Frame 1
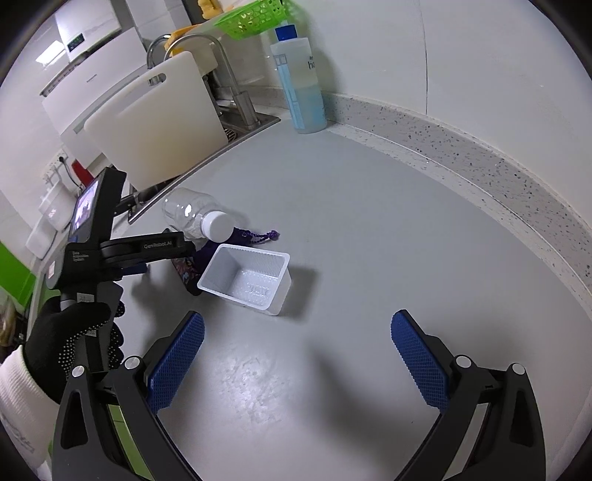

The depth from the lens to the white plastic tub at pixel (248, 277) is nine inches.
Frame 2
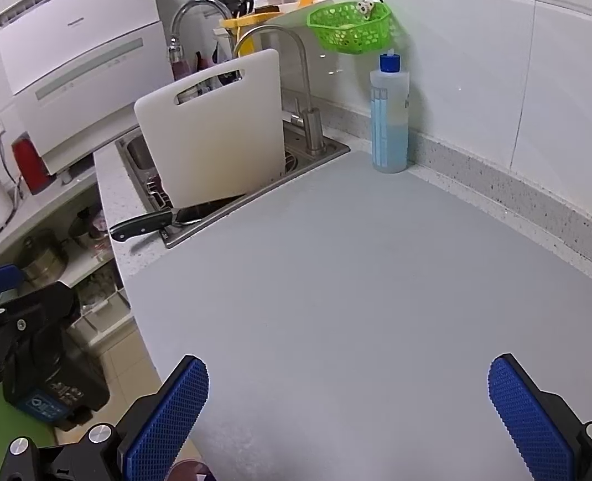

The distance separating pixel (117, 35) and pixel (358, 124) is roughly thirty-four inches.
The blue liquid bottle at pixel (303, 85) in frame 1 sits twelve inches from the camera.
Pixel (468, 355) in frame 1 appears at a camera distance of five inches.
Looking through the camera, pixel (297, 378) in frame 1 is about six inches away.
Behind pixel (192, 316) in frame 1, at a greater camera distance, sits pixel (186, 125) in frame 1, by eleven inches.
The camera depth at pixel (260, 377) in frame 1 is seven inches.
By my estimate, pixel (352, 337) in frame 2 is fourteen inches from the camera.
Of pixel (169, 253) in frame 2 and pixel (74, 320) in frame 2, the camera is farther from pixel (74, 320) in frame 2.
